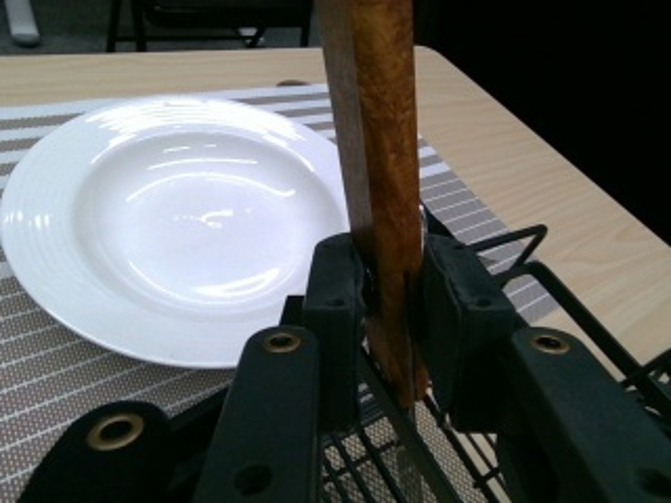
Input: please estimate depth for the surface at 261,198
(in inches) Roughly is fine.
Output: About 12 in.
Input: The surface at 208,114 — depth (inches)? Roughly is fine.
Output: I'd say 12 in.
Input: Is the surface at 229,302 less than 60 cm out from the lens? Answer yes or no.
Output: yes
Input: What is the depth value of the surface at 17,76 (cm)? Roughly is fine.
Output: It's 35 cm away.
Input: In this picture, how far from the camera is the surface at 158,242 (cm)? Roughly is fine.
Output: Close to 27 cm.
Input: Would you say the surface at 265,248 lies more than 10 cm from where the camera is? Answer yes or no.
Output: yes
